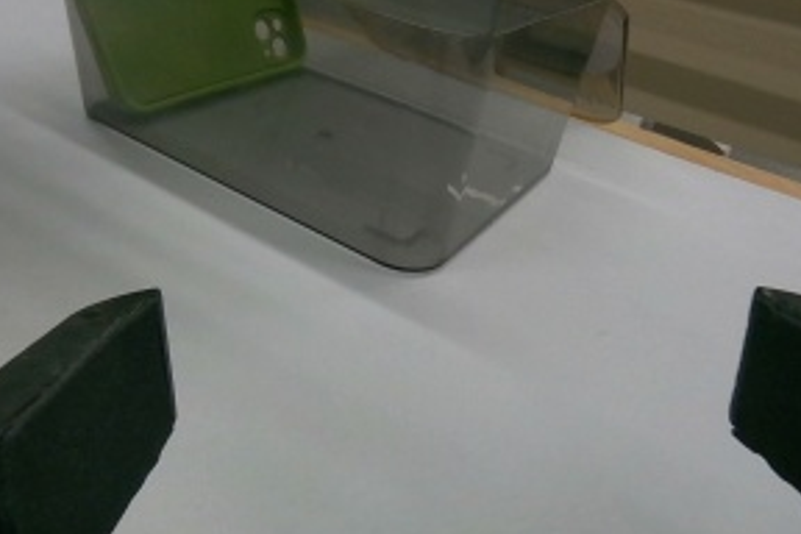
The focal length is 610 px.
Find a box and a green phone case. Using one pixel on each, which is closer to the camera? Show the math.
Box: at (362, 73), depth ≈ 21.7 cm
Green phone case: at (190, 15), depth ≈ 24.8 cm
Comparison: 21.7 < 24.8
Answer: box
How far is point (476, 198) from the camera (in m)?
0.259
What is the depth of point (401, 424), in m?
0.189
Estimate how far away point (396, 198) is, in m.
0.235
